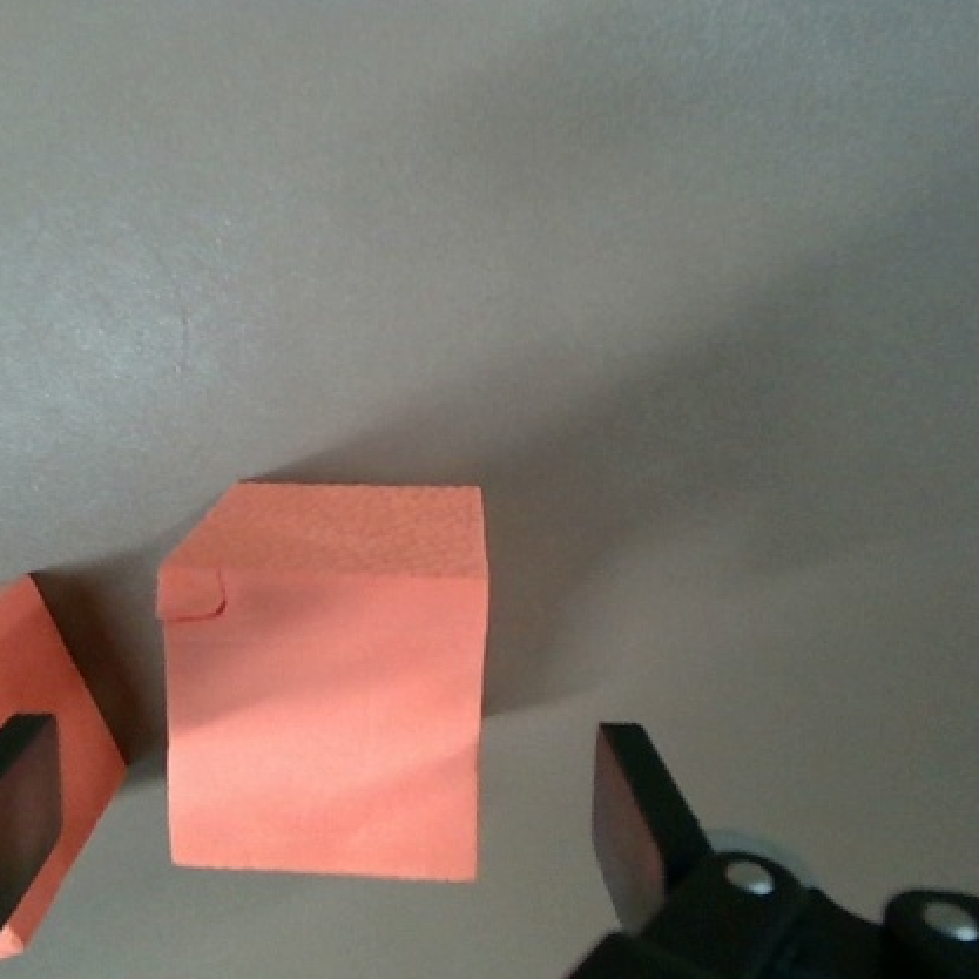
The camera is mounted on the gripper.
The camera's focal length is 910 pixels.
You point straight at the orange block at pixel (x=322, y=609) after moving 0.001 meters left and 0.030 meters up.
